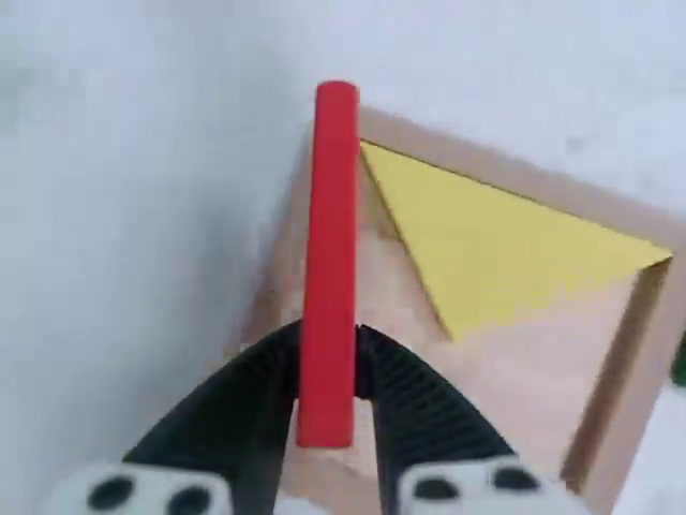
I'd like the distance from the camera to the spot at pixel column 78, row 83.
185 mm from the camera.

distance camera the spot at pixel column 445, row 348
Around 165 mm.

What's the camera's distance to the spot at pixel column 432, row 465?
About 81 mm from the camera.

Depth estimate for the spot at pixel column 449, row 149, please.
169 mm or so.

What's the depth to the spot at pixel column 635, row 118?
Close to 163 mm.

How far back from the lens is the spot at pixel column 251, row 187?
It's roughly 176 mm from the lens.

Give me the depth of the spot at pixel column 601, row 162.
It's about 164 mm away.

